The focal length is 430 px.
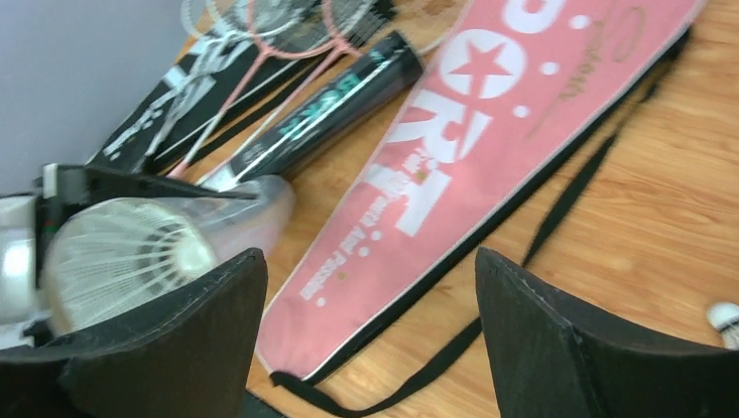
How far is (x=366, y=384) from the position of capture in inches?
18.67

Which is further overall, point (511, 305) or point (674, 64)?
point (674, 64)

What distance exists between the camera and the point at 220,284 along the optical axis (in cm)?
10.6

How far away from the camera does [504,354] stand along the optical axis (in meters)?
0.108

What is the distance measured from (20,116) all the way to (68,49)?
12.2 centimetres

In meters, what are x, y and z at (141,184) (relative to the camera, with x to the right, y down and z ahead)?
(-0.140, -0.015, 0.264)

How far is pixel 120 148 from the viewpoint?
2.344 ft

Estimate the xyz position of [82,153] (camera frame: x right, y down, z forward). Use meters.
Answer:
(-0.488, -0.094, 0.728)

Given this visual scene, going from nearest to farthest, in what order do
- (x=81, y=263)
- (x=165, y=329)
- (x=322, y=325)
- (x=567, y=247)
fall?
(x=165, y=329) → (x=81, y=263) → (x=567, y=247) → (x=322, y=325)

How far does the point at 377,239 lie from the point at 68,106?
0.560 m

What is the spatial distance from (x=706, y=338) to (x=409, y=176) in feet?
1.055

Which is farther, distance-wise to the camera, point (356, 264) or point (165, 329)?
point (356, 264)

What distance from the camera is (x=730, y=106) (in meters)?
0.430

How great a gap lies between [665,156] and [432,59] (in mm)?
290

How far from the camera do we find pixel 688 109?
443 millimetres

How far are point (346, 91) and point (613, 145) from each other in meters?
0.305

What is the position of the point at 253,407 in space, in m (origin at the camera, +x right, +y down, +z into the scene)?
(-0.136, 0.234, 0.509)

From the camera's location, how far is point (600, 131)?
0.463m

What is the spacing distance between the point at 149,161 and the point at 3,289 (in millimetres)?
532

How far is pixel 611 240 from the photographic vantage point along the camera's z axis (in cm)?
43.3

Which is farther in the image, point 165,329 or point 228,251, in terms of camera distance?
point 228,251

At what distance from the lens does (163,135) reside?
674mm

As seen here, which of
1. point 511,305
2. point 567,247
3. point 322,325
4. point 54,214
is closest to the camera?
point 511,305
